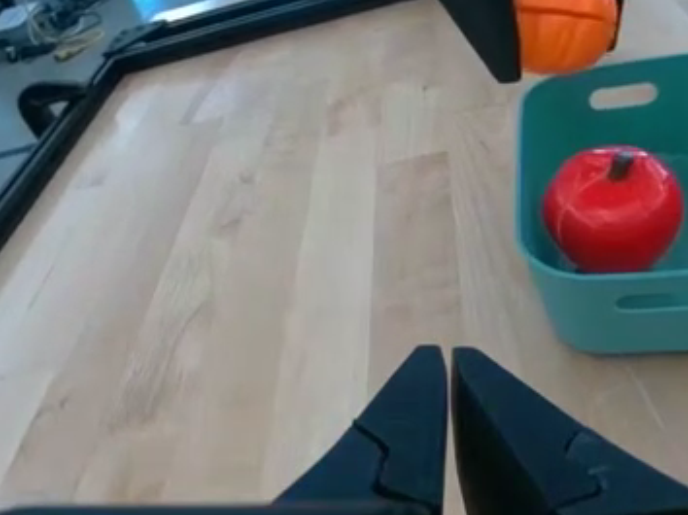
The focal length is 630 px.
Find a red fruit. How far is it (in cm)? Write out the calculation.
Position in the image: (611, 212)
Endpoints: (541, 208), (683, 208)
Span in pixels = 683 − 541 = 142 px
Physical span ≈ 5.6 cm
Distance = focal length × physical span / span in pixels = 630 × 5.6 / 142 = 24.8 cm
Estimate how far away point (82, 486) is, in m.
0.287
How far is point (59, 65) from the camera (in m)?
3.114
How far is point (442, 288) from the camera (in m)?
0.319
